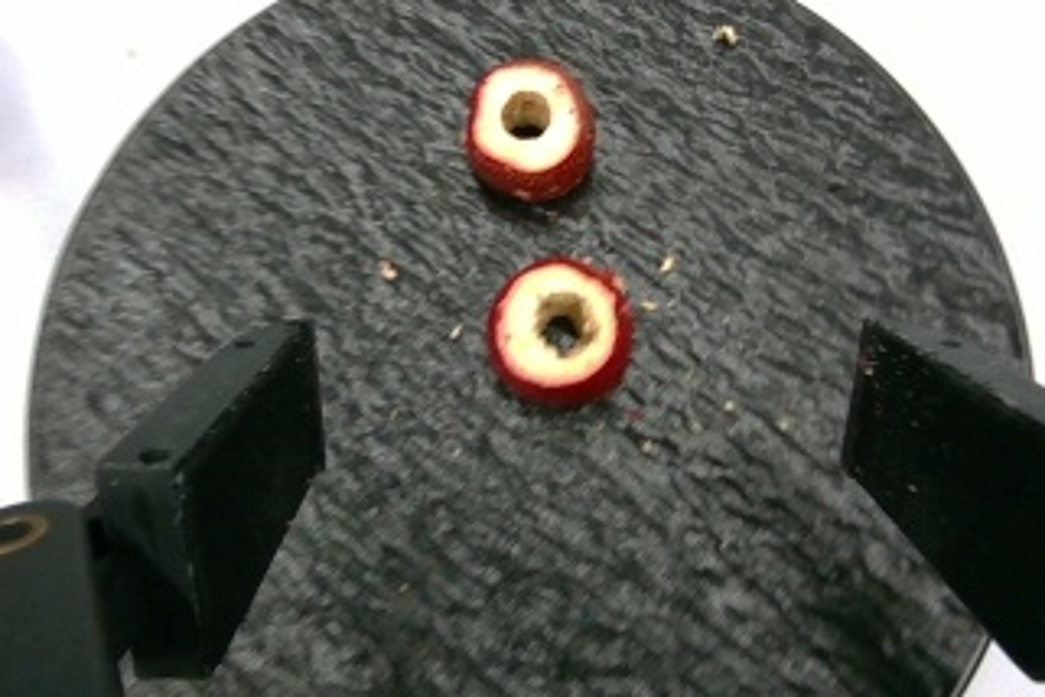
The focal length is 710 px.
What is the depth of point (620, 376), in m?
0.144
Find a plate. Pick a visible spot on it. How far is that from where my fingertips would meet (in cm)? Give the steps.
Where the fingertips would meet: pixel (575, 346), depth ≈ 11.2 cm
Plate: pixel (236, 210), depth ≈ 17.1 cm
Ahead = object depth - fingertip depth = 17.1 - 11.2 = 5.9 cm
Right of the fingertips ≈ -7.7 cm
Down from the fingertips ≈ -3.0 cm
Straight-line distance = √(ahead² + right² + down²) = √(5.9² + (-7.7)² + (-3.0)²) = 10.2 cm
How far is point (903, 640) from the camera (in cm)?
12.9
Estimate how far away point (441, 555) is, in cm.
15.1
